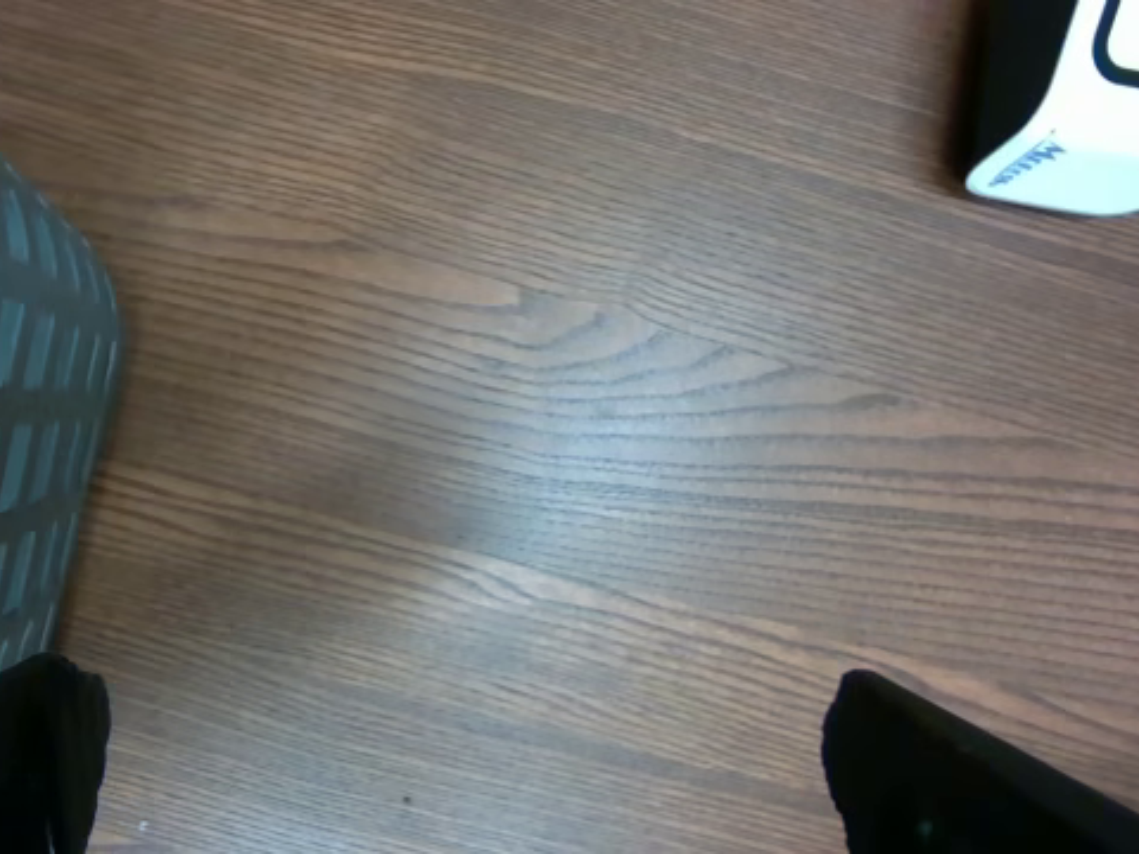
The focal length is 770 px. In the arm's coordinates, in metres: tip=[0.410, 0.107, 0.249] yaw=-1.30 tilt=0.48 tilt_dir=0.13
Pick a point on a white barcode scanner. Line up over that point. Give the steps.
White barcode scanner: pixel (1099, 96)
Where the gripper would land: (416, 514)
Error right in the image ~ 0.264 m
Error up in the image ~ 0.172 m
Image right, in the arm's axes = (cos(yaw), sin(yaw)) = (cos(-1.30), sin(-1.30)) = (0.267, -0.964)
Image up, in the arm's axes = (-sin(yaw), cos(yaw)) = (0.964, 0.267)
Move = error right * image right + error up * image up = 0.264 * (0.267, -0.964) + 0.172 * (0.964, 0.267) = (0.236, -0.209) m
Target = tip + move = (0.410, 0.107) + (0.236, -0.209) = (0.646, -0.102) m
Length of the move = sqrt(0.236**2 + (-0.209)**2) = 0.315 m
Lined up before moving (within 0.02 m)? 0.315 >= 0.02, so no
